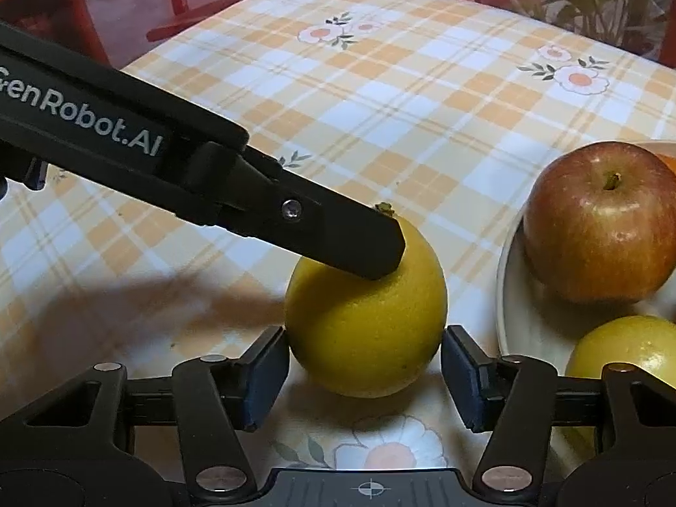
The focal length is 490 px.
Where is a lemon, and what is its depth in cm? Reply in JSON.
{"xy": [363, 338], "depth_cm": 12.6}
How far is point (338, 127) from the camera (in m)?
0.29
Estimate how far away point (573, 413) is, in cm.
8.7
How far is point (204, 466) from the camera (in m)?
0.06
